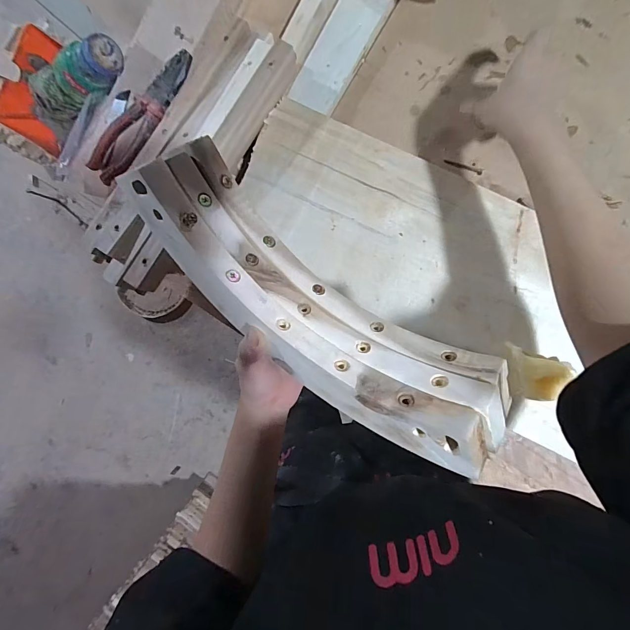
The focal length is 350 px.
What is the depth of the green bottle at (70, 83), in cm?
47.4
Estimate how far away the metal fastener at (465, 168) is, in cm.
42.0
